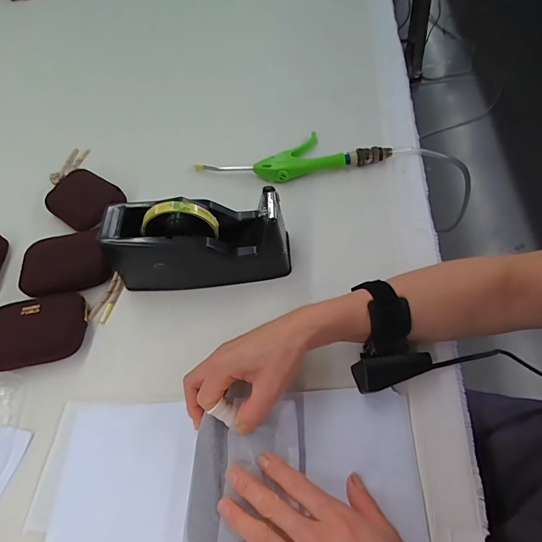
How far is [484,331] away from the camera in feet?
1.127

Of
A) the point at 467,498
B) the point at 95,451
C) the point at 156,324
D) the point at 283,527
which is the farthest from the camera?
the point at 156,324

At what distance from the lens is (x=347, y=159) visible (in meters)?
0.510

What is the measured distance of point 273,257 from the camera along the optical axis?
410mm

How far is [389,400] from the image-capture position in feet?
1.163

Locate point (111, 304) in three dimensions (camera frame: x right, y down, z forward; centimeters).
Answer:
(-19.3, 4.0, 44.4)

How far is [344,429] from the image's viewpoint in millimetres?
350

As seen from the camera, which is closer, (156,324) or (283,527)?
(283,527)

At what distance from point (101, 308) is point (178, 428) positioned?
0.177 m

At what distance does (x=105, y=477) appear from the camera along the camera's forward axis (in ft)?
1.144

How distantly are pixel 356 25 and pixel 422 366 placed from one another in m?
0.352

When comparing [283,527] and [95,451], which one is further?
[95,451]

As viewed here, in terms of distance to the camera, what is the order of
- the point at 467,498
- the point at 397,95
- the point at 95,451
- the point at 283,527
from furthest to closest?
the point at 397,95, the point at 95,451, the point at 467,498, the point at 283,527

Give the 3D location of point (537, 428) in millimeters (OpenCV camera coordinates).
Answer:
(312, 184, 430)

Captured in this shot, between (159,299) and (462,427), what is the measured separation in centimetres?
34.5

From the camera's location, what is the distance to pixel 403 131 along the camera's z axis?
769 mm

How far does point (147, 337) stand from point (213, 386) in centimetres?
13.4

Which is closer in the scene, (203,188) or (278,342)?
(278,342)

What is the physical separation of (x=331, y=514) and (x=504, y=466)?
278 mm

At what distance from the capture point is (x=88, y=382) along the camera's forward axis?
393mm

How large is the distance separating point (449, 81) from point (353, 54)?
5.740 ft

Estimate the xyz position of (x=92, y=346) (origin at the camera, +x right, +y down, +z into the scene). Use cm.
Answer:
(-20.4, 8.7, 42.0)

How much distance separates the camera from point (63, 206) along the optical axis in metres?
0.516
